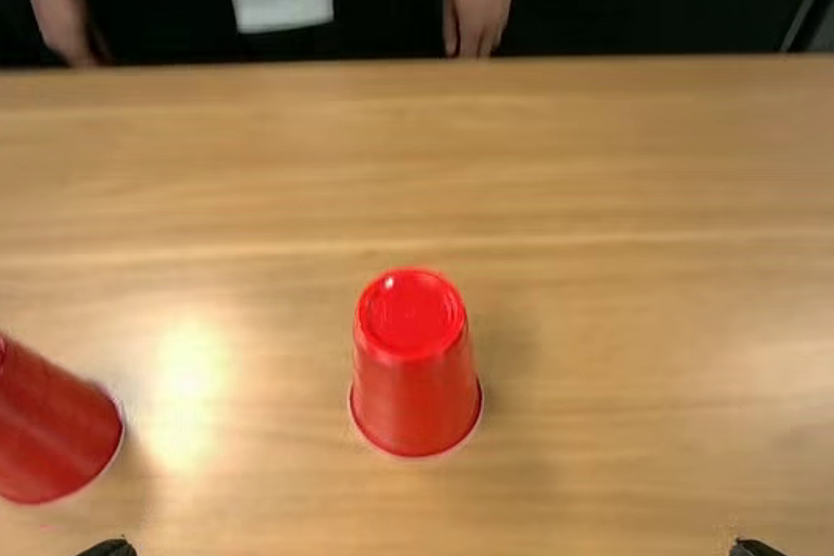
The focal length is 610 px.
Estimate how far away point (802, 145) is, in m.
0.55
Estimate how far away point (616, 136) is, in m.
0.56
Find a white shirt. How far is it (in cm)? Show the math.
Pixel: (271, 3)
Endpoints: (235, 4), (330, 4)
Size in pixels = 330 − 235 = 95 px
Physical size ≈ 9.5 cm
Distance = focal length × physical size / size in pixels = 610 × 9.5 / 95 = 61.0 cm
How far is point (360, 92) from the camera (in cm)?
58.9
